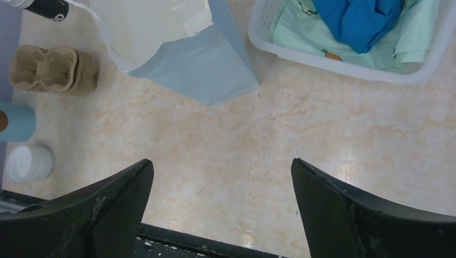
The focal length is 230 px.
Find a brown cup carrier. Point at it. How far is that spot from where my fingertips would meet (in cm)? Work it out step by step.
Where the fingertips would meet: at (221, 162), depth ≈ 14.9 cm
Brown cup carrier: at (57, 70), depth ≈ 54.8 cm
Forward = object depth - fingertip depth = 54.8 - 14.9 = 39.9 cm
Right of the fingertips ≈ -40.2 cm
Down from the fingertips ≈ -16.5 cm
Distance = √(forward² + right² + down²) = √(39.9² + (-40.2)² + (-16.5)²) = 59.0 cm
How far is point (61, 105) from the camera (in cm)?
61.8
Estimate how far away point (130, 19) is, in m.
0.316
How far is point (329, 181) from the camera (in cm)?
10.3
